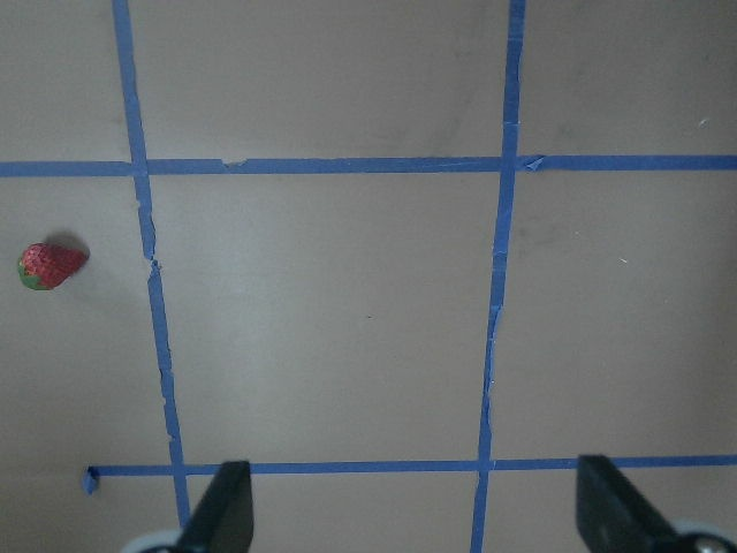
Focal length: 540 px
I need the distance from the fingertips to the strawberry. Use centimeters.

About 29.4 centimeters.

